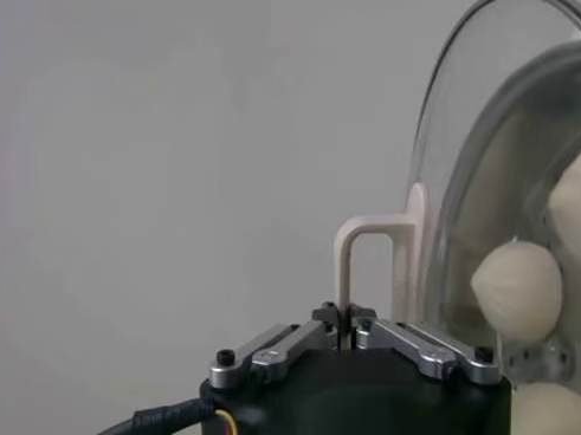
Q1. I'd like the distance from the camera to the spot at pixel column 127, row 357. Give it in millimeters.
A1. 606 millimeters

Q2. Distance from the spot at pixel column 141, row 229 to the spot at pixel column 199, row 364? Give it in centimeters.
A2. 22.1 centimeters

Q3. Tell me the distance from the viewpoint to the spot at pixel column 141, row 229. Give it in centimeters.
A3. 56.7 centimeters

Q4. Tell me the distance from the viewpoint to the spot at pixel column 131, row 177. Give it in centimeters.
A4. 55.4 centimeters

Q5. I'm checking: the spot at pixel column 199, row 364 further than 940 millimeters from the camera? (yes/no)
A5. No

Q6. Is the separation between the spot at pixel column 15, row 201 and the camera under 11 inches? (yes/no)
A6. No

